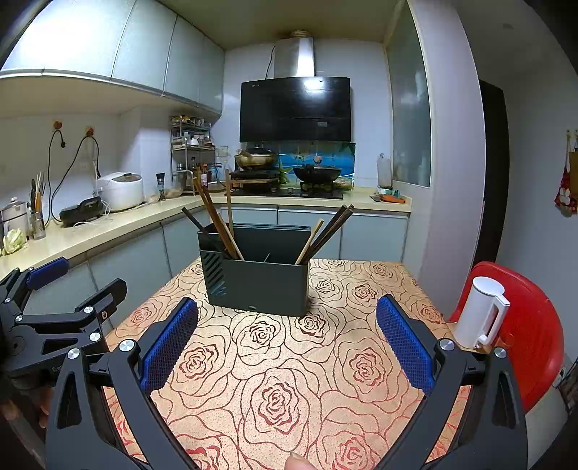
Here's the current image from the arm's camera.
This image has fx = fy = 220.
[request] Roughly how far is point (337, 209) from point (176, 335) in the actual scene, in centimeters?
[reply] About 117.2 centimeters
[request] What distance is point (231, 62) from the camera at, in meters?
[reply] About 1.502 meters
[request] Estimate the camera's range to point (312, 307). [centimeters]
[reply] About 44.5 centimeters
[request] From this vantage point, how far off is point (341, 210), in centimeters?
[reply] About 31.6 centimeters
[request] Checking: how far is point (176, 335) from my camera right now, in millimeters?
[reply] About 85 millimeters
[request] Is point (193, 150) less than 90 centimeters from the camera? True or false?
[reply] False
